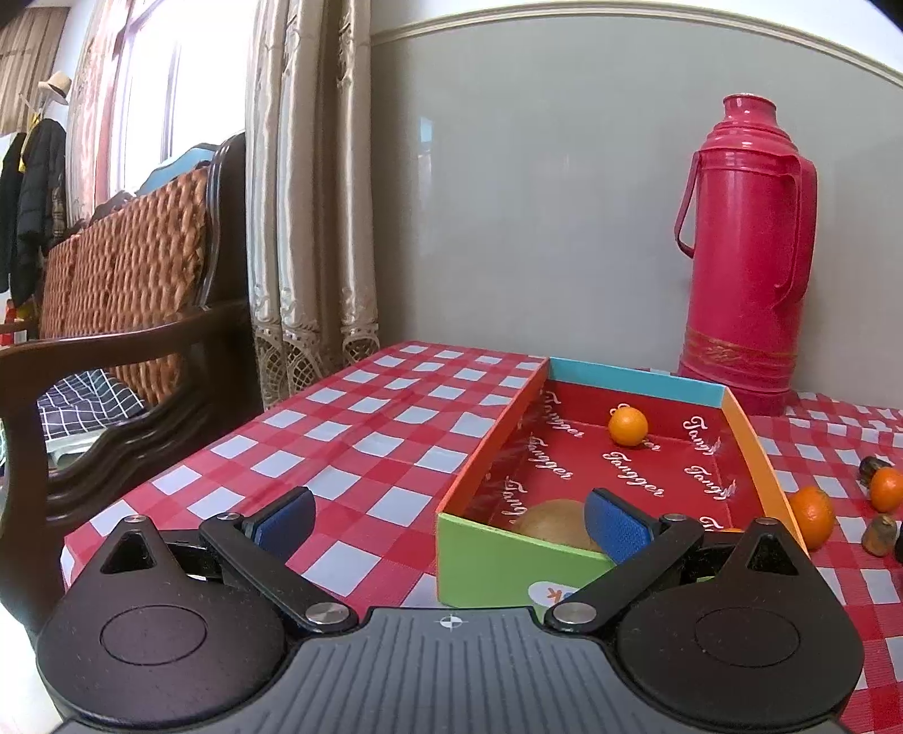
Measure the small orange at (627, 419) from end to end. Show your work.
Actual size ≈ 3.5 cm
Edge pixels: (627, 404), (627, 448)
Size in pixels = 448 − 404 = 44 px
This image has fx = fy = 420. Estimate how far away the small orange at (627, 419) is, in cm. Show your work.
Distance = focal length × actual size / size in pixels = 420 × 3.5 / 44 = 33.4 cm
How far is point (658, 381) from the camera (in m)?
0.33
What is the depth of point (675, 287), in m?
0.50
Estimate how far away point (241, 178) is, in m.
0.61
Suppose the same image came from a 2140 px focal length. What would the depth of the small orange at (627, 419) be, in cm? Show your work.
Distance = focal length × actual size / size in pixels = 2140 × 3.5 / 44 = 170.2 cm
